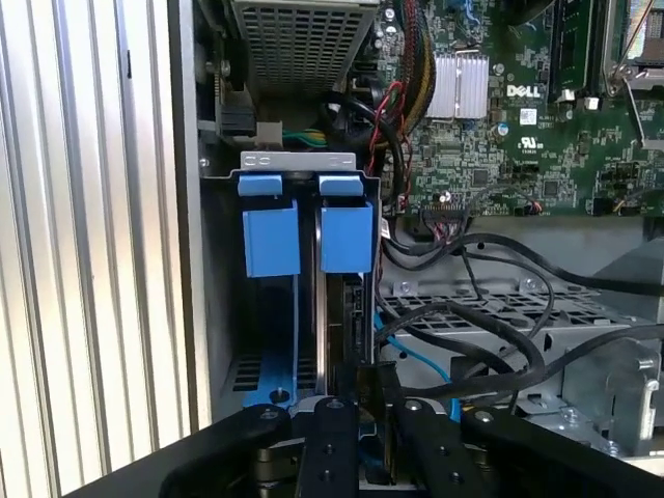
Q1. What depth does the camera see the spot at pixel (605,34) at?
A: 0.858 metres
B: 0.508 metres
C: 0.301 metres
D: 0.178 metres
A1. C

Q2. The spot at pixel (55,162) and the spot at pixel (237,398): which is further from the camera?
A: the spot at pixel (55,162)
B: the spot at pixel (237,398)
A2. A

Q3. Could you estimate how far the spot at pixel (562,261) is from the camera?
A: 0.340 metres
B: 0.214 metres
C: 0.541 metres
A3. A

